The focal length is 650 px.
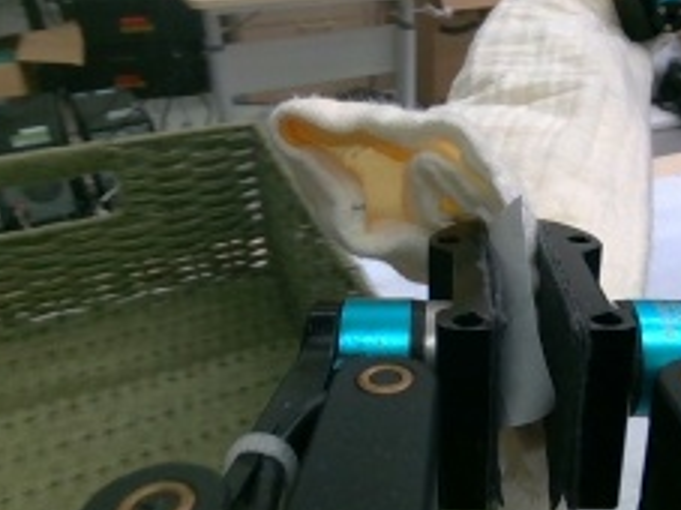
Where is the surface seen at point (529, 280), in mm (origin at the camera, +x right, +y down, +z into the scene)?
(29, 4, 95)

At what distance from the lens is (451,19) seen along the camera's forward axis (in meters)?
2.388

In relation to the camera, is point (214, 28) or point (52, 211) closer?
point (52, 211)

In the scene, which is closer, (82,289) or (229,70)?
(82,289)

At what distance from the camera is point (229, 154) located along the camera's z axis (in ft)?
1.444

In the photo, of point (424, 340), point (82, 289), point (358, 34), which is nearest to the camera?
point (424, 340)

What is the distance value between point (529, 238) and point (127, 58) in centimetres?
283.2

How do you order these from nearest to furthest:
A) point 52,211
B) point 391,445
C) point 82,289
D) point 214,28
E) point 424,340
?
point 391,445 → point 424,340 → point 82,289 → point 52,211 → point 214,28

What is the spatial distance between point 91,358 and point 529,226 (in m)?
0.376

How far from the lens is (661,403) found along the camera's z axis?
0.065 m

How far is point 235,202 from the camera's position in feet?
1.506

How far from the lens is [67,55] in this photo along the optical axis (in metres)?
2.431

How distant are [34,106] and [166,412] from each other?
154.7cm

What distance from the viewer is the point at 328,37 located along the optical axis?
6.495 feet

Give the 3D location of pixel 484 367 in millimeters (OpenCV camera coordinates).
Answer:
(18, 14, 78)

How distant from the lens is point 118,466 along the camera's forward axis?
355 mm

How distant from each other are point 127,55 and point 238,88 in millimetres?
949

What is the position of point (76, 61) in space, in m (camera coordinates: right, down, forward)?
(-0.891, -0.668, 2.396)

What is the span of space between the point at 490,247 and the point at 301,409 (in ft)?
0.146

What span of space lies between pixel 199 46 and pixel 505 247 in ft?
9.215

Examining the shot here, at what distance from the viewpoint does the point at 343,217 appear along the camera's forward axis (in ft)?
0.520

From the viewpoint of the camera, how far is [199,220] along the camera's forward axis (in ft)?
1.503

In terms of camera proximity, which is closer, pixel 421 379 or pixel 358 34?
pixel 421 379
